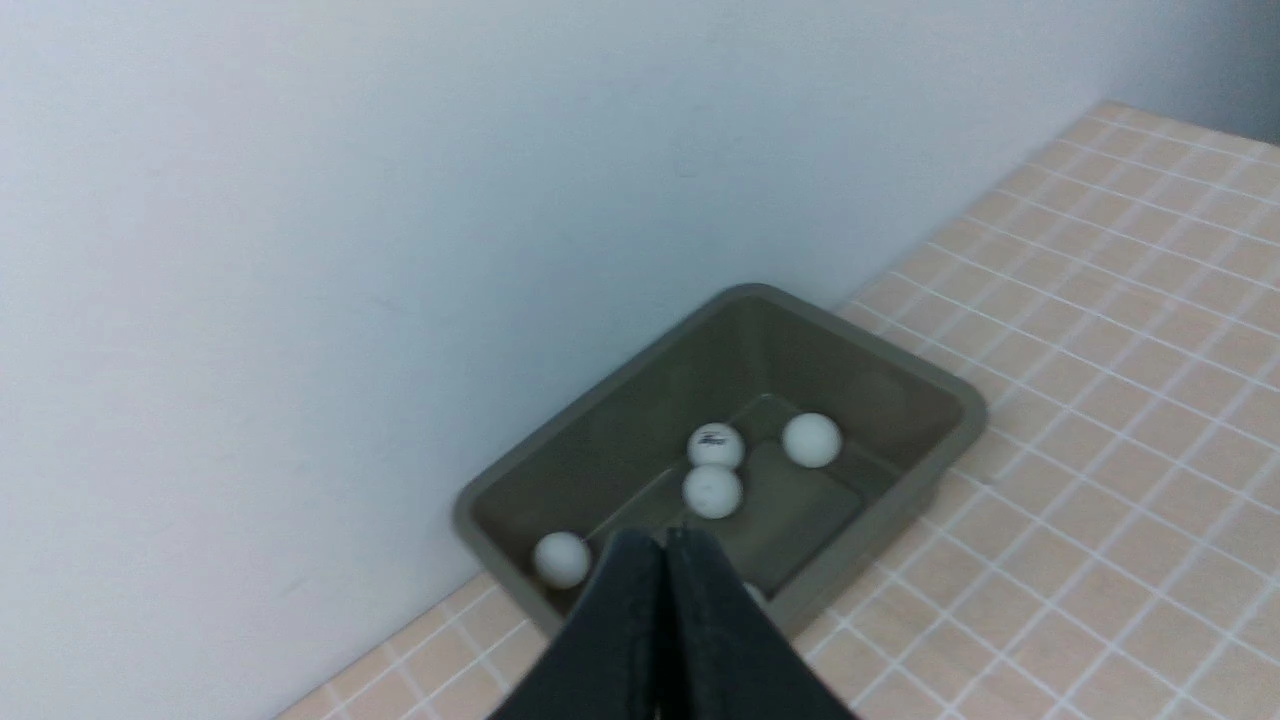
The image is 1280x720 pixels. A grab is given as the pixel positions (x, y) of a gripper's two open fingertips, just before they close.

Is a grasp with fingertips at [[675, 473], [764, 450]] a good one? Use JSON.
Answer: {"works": false, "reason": "blocked"}

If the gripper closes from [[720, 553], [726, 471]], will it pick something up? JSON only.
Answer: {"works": false, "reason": "finger_hits_object"}

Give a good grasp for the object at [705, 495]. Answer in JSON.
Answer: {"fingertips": [[677, 515], [757, 452]]}

